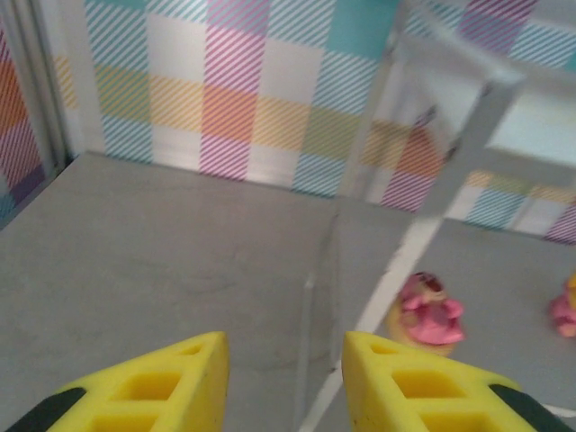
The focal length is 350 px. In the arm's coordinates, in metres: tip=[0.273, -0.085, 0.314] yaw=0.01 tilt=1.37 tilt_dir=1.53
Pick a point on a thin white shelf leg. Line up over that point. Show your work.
Thin white shelf leg: pixel (468, 153)
Going straight down, the gripper lands: below the image
Gap right in the image ≈ 0.065 m
Gap up in the image ≈ 0.068 m
Image right, in the arm's axes = (cos(yaw), sin(yaw)) = (cos(0.01), sin(0.01)) = (1.000, 0.010)
Image up, in the arm's axes = (-sin(yaw), cos(yaw)) = (-0.010, 1.000)
Move = gap right × image right + gap up × image up = 0.065 × (1.000, 0.010) + 0.068 × (-0.010, 1.000) = (0.064, 0.069) m
Goal = tip + move = (0.273, -0.085) + (0.064, 0.069) = (0.337, -0.016) m
Distance to move = √(0.064² + 0.069²) = 0.094 m
Lined up to begin with (within 0.02 m)? 0.094 ≥ 0.02, so no
